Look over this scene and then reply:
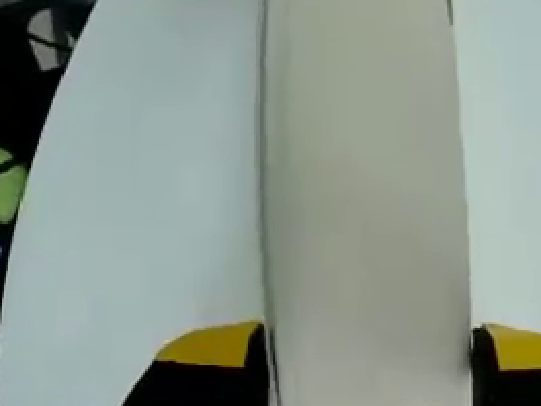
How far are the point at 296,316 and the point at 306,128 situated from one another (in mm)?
44

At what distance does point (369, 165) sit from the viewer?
103mm

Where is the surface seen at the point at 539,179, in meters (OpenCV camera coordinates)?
(0.114, -0.007, 0.159)

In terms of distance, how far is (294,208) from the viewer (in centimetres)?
9.9

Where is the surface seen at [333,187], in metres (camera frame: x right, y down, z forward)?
(0.015, -0.004, 0.101)

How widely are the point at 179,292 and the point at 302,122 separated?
10.5 cm

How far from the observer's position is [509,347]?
8.7cm

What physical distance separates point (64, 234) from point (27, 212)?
0.100 ft

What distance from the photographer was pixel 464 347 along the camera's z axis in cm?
10.3

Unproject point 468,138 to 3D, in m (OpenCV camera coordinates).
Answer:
(0.085, -0.027, 0.171)

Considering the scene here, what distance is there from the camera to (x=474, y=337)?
0.101m

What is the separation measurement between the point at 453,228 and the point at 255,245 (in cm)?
9.0

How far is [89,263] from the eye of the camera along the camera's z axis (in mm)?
188

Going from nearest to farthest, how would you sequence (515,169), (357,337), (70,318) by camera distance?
(357,337)
(515,169)
(70,318)

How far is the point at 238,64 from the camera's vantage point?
203 mm

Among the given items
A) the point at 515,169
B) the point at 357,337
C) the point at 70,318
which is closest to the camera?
the point at 357,337

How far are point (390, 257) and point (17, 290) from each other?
18.8cm

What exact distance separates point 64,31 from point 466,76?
0.413m

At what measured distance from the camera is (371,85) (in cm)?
10.4

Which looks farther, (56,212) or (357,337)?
(56,212)

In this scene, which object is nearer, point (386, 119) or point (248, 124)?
point (386, 119)

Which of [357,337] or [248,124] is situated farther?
[248,124]

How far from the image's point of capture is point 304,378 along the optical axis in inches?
3.82
